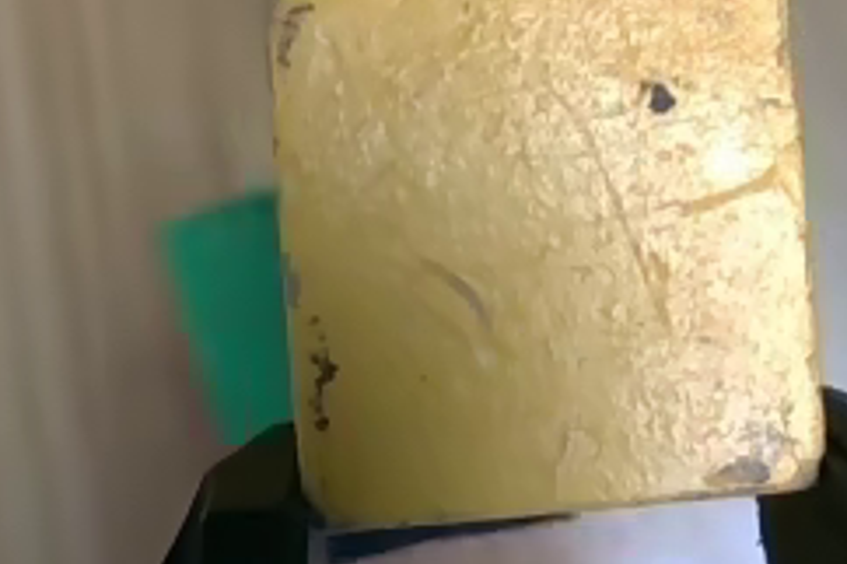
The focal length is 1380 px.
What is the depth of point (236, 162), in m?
0.260
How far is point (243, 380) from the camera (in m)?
0.172
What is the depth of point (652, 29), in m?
0.097
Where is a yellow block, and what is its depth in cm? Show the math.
Position in the image: (554, 232)
Opposite edges: (290, 258), (803, 217)
Size in the image = sqrt((803 - 290)^2 + (258 - 217)^2) = 515 px
Actual size ≈ 3.6 cm
Distance from the camera = focal length * actual size / size in the image = 1380 * 3.6 / 515 = 9.6 cm
